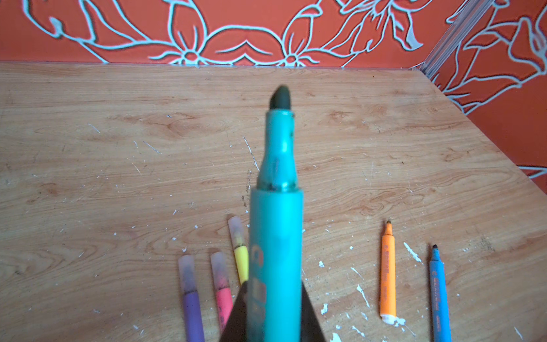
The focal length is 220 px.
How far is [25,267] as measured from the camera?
0.211 metres

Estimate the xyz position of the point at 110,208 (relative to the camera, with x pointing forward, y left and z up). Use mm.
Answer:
(258, 196, -42)

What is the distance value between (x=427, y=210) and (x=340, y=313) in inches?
8.81

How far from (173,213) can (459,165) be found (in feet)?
1.709

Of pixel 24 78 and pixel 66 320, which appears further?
pixel 24 78

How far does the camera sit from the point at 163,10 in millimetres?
383

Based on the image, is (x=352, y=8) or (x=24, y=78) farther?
(x=352, y=8)

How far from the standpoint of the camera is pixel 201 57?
0.465 meters

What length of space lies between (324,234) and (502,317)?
9.51 inches

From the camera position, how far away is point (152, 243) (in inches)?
9.73

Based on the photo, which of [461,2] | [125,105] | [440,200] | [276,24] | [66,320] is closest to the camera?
[66,320]

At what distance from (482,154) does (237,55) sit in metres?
0.563

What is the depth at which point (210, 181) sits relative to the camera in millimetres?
307

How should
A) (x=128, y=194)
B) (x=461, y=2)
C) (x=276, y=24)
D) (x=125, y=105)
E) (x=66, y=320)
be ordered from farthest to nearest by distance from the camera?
(x=461, y=2)
(x=276, y=24)
(x=125, y=105)
(x=128, y=194)
(x=66, y=320)

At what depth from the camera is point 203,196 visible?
0.956 ft

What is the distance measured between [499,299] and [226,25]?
0.600 meters

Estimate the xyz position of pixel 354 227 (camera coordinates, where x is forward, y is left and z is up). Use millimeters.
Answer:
(316, -114, -75)

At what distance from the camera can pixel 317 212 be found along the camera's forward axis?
31.7 cm

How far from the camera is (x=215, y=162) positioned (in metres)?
0.326

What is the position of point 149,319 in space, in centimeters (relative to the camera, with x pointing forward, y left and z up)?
(21.1, 12.0, -13.4)

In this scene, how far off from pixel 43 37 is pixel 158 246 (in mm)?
405

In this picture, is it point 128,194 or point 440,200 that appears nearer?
point 128,194

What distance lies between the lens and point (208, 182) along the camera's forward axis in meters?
0.305
